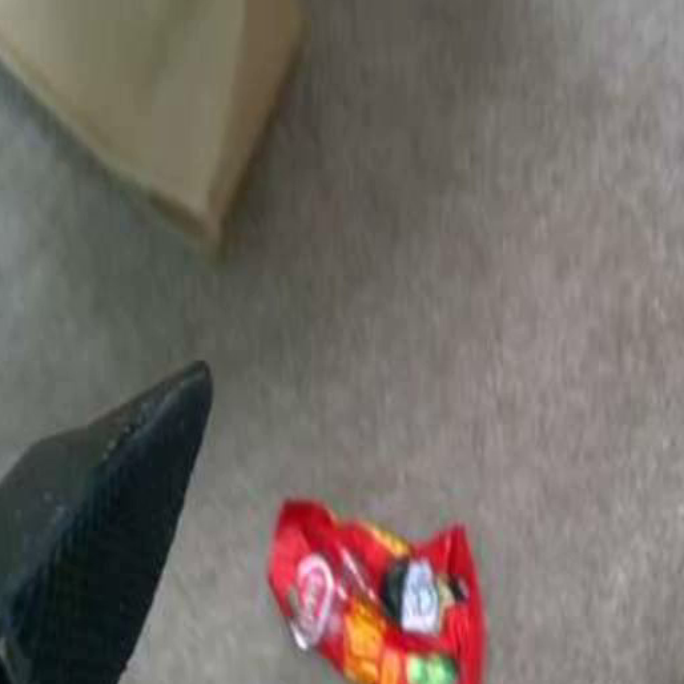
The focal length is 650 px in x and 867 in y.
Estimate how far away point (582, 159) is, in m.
0.249
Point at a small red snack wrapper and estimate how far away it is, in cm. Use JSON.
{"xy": [387, 606], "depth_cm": 19.6}
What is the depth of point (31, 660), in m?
0.069
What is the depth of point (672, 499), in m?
0.215
